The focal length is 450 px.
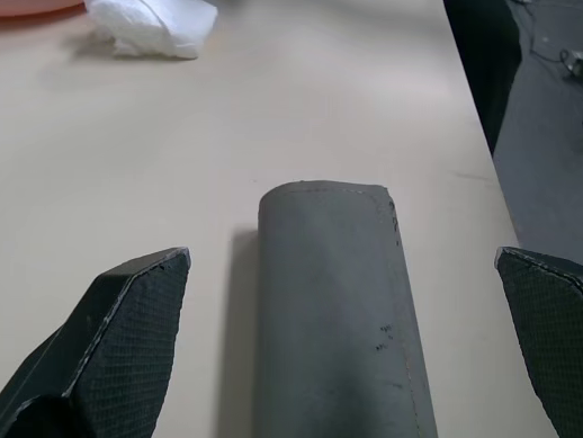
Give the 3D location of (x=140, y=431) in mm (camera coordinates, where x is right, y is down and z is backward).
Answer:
(-25, 35, -72)

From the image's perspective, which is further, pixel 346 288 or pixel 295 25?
pixel 295 25

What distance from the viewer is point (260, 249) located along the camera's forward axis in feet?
0.556

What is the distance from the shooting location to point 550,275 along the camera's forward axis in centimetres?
7.9

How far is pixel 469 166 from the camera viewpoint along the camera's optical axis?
0.244 metres

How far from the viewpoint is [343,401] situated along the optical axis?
0.418 feet

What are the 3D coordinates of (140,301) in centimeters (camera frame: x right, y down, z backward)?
(-2.6, 1.4, -7.6)

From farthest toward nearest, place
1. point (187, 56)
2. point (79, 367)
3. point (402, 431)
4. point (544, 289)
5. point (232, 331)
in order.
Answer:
1. point (187, 56)
2. point (232, 331)
3. point (402, 431)
4. point (544, 289)
5. point (79, 367)

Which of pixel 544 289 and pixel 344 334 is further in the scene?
pixel 344 334

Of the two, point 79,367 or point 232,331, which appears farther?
point 232,331

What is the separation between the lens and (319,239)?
0.163 metres

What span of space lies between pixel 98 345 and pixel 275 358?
84mm

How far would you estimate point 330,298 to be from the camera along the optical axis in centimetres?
14.8

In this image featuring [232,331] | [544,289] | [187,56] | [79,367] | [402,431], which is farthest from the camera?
[187,56]

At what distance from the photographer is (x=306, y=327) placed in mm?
143

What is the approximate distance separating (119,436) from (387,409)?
0.084m

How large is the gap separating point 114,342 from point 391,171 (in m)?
0.193

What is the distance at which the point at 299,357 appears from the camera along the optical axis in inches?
5.38

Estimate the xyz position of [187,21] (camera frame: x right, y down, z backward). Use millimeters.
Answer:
(-65, -124, -280)

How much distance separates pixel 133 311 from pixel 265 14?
11.99 inches

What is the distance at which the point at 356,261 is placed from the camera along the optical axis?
158 millimetres

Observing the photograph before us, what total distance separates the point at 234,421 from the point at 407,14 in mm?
324
